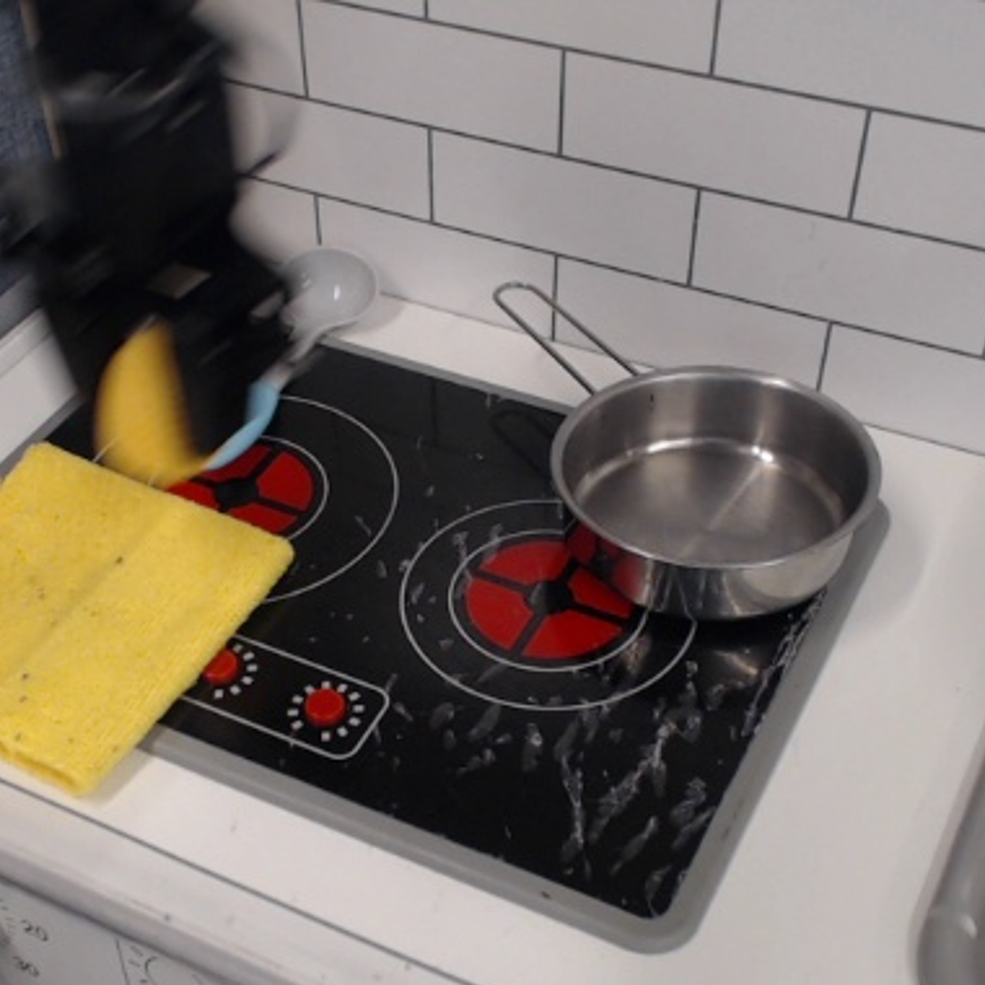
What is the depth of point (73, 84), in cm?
38.3
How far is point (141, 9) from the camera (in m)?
0.367
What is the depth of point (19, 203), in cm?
43.2
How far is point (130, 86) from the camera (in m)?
0.380
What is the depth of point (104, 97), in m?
0.380
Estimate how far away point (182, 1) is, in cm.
37.0
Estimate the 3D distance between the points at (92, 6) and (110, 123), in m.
0.026
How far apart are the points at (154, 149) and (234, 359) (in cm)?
6.0
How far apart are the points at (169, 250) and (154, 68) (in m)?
0.050
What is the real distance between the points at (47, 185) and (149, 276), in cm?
3.7
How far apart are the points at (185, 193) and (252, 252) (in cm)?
2.3
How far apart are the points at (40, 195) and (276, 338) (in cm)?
8.0
